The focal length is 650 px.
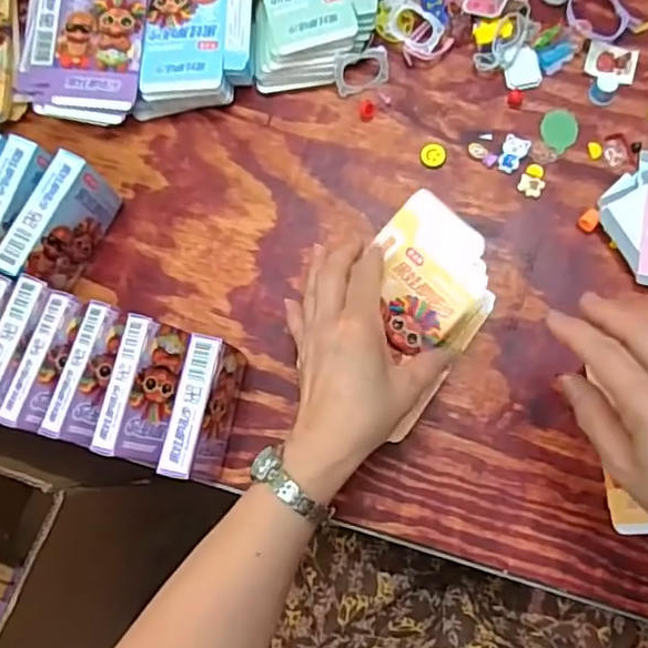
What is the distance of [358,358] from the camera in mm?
378

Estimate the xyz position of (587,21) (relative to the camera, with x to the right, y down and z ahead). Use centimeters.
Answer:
(21.3, -24.1, 52.1)

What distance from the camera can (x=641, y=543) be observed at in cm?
42.4

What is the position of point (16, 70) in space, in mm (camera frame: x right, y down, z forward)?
(-238, -196, 548)

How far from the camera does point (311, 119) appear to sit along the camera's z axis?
0.535 meters

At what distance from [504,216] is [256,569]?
317 millimetres

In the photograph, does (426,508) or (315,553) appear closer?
(426,508)

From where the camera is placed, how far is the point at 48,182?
46.6 centimetres

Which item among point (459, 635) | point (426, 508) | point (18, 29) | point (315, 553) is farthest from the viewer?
point (18, 29)

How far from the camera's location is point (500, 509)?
1.445 feet

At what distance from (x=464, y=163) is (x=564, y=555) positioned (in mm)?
304

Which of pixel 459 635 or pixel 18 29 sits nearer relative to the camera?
pixel 459 635

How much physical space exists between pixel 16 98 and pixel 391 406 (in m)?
0.399

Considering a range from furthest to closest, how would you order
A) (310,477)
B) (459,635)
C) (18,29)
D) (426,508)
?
(18,29), (426,508), (459,635), (310,477)

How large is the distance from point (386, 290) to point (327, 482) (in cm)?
14.8

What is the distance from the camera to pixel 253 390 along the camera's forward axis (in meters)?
0.487

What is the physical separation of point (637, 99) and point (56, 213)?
446mm

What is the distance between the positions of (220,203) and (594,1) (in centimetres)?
34.6

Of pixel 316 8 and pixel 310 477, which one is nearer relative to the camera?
pixel 310 477

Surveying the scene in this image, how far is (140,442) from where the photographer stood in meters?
0.431

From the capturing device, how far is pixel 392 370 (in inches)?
15.31

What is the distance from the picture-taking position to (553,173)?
0.500m

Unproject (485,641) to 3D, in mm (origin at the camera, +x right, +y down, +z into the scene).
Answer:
(108, 211, 406)
